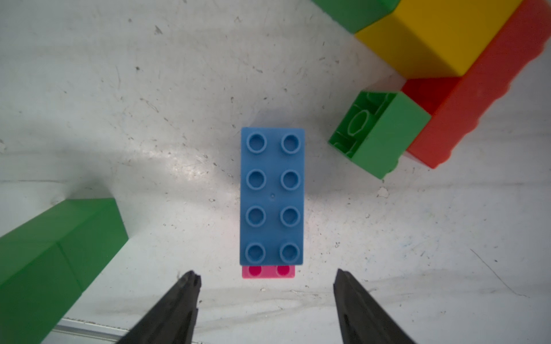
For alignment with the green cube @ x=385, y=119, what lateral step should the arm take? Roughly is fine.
Right: 5cm.

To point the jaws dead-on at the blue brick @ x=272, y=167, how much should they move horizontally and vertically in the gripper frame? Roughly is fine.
Right: 0cm, up: 5cm.

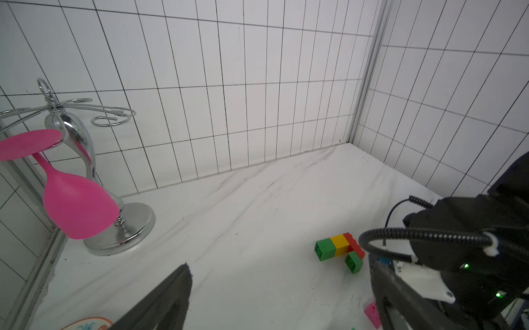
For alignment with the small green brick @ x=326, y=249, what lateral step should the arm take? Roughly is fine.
Right: 12cm.

